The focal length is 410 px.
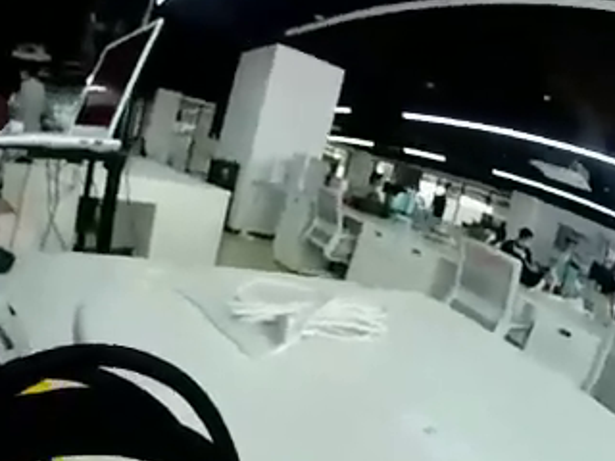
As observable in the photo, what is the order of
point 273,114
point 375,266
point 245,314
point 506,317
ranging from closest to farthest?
1. point 245,314
2. point 506,317
3. point 375,266
4. point 273,114

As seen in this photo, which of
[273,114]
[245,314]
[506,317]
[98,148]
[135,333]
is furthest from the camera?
[273,114]

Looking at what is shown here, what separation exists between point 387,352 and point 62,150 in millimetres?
662

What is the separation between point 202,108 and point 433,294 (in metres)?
4.152

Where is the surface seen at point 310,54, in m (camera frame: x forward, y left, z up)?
(4.870, -0.116, 2.251)

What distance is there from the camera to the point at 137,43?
703 millimetres

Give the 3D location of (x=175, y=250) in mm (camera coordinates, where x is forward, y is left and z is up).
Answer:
(2150, 716, -100)

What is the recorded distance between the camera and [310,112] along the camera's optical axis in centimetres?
485.2

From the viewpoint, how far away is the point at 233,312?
0.516 m

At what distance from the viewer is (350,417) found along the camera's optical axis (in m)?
0.363

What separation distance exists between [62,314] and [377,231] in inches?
111.40

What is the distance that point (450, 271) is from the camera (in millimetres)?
2493

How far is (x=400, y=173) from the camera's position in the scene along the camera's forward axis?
5.330m

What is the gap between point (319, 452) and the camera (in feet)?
0.965

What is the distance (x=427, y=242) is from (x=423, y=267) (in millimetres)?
324

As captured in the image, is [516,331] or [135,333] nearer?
[135,333]

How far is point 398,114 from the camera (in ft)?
17.607

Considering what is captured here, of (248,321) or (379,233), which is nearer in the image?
(248,321)

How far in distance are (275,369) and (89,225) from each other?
1679 mm

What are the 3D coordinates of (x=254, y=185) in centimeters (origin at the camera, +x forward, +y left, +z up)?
(463.0, 58.8, 52.2)

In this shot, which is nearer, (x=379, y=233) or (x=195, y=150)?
(x=379, y=233)

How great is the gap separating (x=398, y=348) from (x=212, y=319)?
29.9cm

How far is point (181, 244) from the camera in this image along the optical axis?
2.160m
